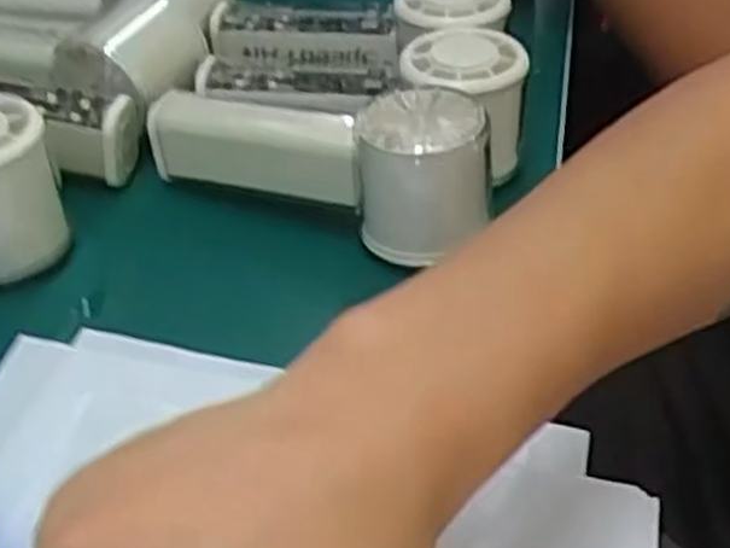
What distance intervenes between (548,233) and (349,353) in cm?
6.5

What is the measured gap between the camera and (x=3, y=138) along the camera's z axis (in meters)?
0.363

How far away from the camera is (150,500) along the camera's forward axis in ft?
0.612

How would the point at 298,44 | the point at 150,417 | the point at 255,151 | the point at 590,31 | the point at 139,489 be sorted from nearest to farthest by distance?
the point at 139,489 → the point at 150,417 → the point at 255,151 → the point at 298,44 → the point at 590,31

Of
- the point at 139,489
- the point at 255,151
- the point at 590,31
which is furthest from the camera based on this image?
the point at 590,31

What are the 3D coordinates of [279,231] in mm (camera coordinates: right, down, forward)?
(-38, -19, 423)

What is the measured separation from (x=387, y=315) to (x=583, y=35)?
37.7cm

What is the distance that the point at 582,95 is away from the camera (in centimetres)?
56.1

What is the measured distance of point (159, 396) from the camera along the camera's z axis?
1.099ft

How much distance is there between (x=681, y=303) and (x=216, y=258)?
22.2 centimetres

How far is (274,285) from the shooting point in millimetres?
414

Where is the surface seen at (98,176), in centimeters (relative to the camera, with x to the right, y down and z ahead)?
(-12.2, -4.4, 43.6)

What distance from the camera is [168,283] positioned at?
0.420 metres

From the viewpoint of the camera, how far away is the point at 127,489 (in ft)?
0.622

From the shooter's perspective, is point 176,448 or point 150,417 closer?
point 176,448

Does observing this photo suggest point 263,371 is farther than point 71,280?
No

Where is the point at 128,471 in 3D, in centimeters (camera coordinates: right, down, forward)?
(-4.9, 4.1, 19.6)

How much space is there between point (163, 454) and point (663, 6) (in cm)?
42.9

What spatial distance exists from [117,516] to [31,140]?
0.227m

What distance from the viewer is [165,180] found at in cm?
43.9

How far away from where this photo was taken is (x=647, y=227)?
0.801ft

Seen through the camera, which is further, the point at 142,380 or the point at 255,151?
the point at 255,151

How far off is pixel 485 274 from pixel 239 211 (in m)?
0.213
